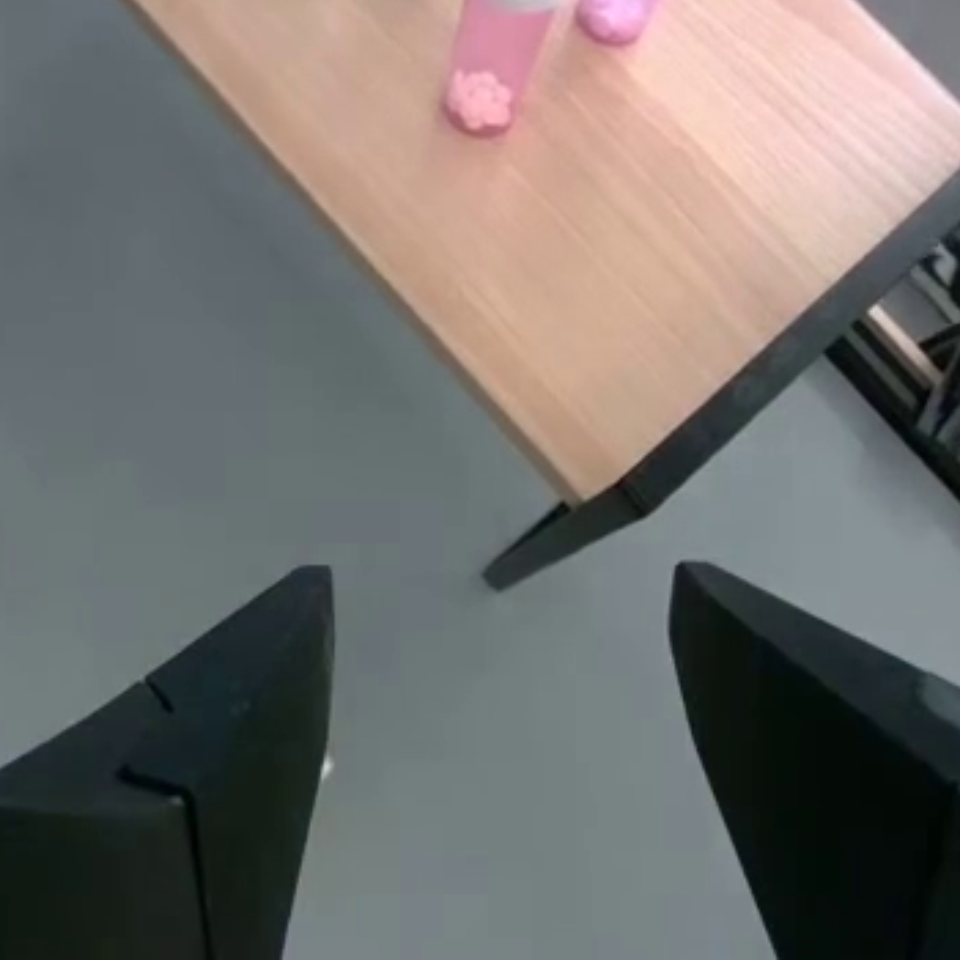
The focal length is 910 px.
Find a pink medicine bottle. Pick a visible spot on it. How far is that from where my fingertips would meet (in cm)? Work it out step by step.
Where the fingertips would meet: pixel (525, 614), depth ≈ 10.9 cm
Pink medicine bottle: pixel (508, 42), depth ≈ 24.4 cm
Forward = object depth - fingertip depth = 24.4 - 10.9 = 13.5 cm
Right of the fingertips ≈ 0.9 cm
Down from the fingertips ≈ -13.2 cm
Straight-line distance = √(forward² + right² + down²) = √(13.5² + 0.9² + (-13.2)²) = 18.9 cm
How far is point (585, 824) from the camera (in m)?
0.371
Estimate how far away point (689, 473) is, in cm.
22.2
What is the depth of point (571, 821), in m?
0.371
